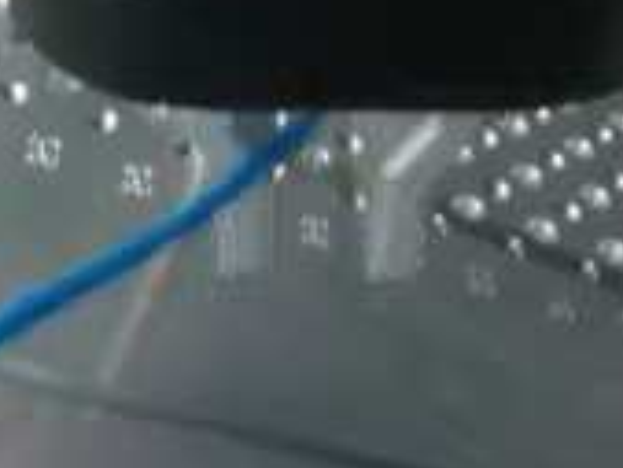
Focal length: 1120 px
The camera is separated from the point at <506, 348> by 239 millimetres.
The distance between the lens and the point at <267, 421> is 198 millimetres.
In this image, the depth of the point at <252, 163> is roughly 247 millimetres.
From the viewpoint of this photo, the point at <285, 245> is 233 millimetres away.
